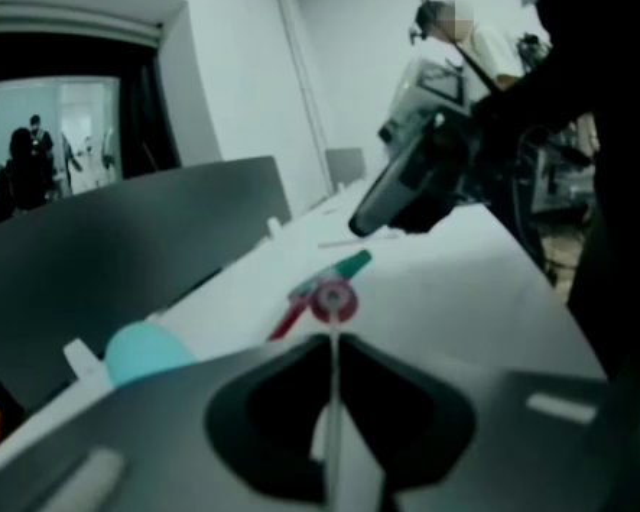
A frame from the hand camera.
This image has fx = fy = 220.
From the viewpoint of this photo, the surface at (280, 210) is 689 millimeters away.
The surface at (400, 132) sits 184 millimeters from the camera.
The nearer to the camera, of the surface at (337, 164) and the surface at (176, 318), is the surface at (176, 318).
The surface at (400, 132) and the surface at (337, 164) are 967 millimeters apart.
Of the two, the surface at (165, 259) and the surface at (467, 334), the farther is the surface at (165, 259).
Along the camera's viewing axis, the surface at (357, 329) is 227 millimeters out.
